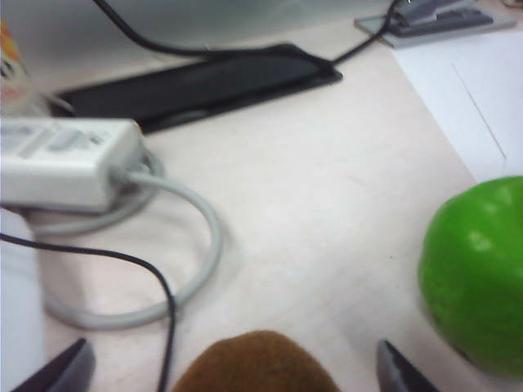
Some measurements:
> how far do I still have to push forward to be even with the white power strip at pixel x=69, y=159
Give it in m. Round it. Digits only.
0.12
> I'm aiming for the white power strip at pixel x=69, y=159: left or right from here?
left
